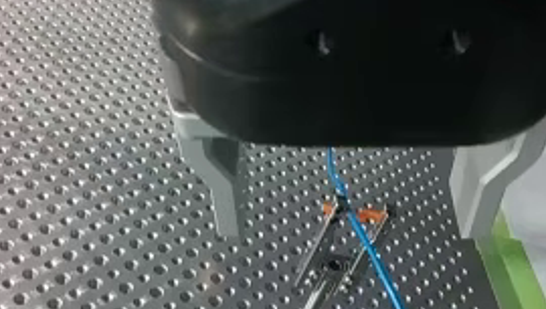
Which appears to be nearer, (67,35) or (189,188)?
(189,188)

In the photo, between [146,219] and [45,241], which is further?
[146,219]

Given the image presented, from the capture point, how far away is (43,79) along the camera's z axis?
0.559 m

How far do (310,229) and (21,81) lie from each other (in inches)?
11.08

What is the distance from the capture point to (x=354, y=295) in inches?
18.11

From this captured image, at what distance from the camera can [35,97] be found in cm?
53.8

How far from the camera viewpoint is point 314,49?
8.3cm

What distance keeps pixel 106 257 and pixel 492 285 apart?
31.5cm

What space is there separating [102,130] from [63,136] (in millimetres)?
32

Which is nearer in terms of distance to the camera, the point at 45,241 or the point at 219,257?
the point at 45,241

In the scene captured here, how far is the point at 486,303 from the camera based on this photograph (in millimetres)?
490

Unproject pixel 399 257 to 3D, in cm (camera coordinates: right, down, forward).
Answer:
(10.6, 8.6, 50.6)

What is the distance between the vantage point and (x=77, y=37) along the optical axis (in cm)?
62.6

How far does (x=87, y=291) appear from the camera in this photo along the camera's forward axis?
40.4 cm

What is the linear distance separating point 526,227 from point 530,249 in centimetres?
3.2

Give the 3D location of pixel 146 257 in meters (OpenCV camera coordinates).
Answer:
(-0.090, 0.074, 0.441)

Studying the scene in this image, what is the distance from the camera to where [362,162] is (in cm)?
59.4
